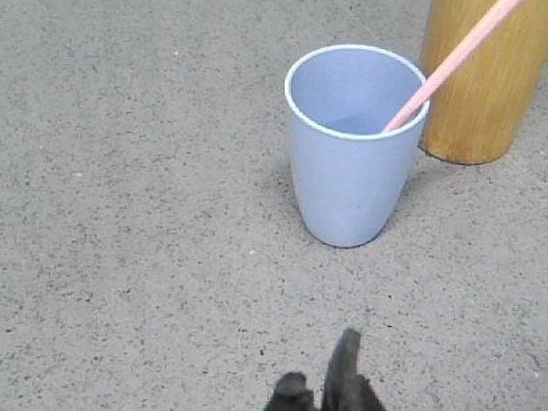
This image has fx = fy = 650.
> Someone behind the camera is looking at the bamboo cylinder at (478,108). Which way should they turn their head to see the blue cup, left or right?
left
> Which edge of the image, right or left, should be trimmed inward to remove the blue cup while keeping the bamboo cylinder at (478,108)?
left
